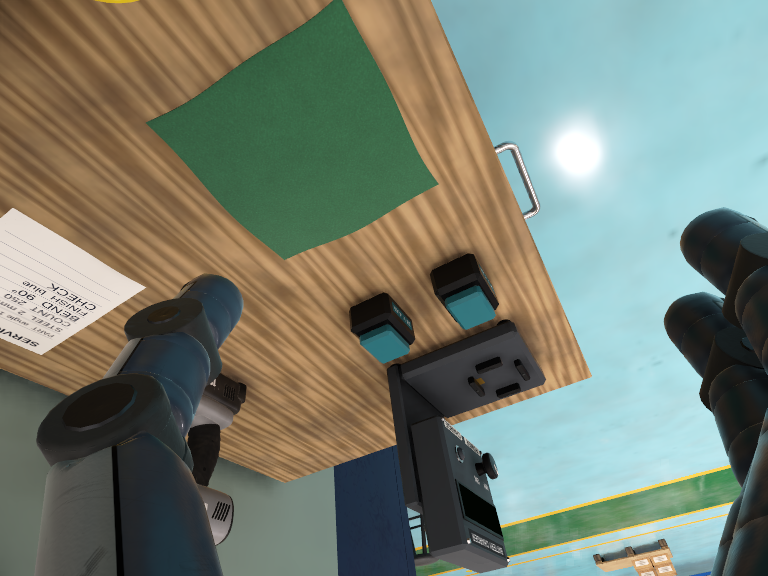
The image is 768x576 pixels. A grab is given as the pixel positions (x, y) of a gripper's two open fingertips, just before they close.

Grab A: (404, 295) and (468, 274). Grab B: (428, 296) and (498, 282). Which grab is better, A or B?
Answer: B

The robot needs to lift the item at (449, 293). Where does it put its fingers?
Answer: [[435, 305], [496, 279]]

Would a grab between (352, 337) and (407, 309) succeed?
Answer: Yes

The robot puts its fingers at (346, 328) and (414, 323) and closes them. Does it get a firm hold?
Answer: Yes

